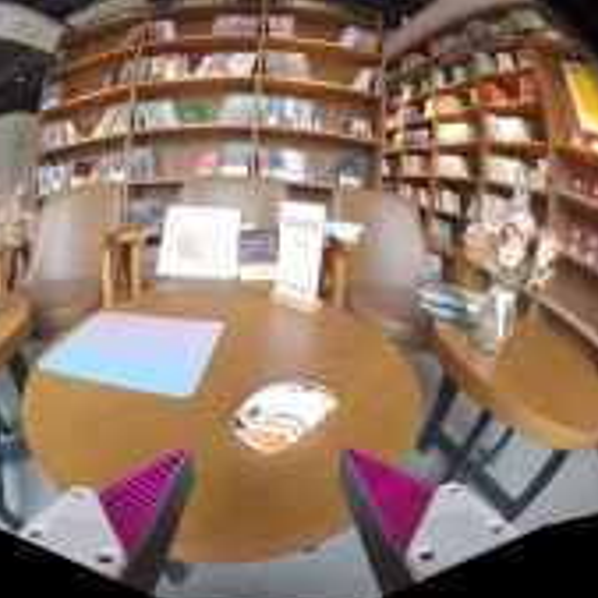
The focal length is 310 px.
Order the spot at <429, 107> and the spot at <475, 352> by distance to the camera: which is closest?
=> Of the spot at <429, 107> and the spot at <475, 352>, the shallower in depth is the spot at <475, 352>.
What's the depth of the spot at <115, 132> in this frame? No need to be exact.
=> The camera is separated from the spot at <115, 132> by 1.6 m.
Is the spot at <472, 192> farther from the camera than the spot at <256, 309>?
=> Yes
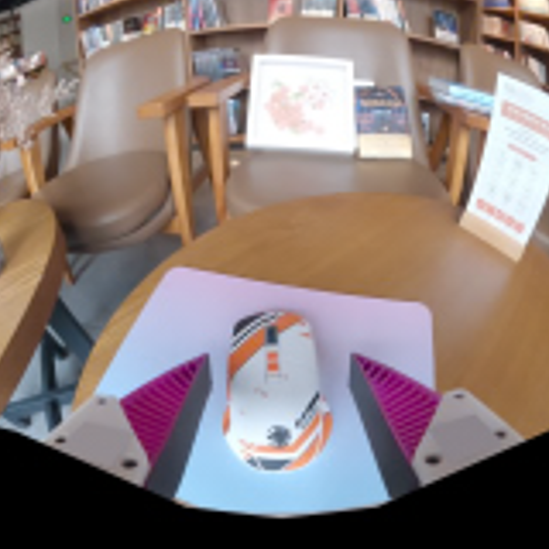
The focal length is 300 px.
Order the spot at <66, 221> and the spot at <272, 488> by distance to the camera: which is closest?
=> Of the spot at <66, 221> and the spot at <272, 488>, the shallower in depth is the spot at <272, 488>.
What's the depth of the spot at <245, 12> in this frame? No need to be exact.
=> The camera is separated from the spot at <245, 12> by 1.3 m.
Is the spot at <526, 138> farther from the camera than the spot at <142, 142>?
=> No
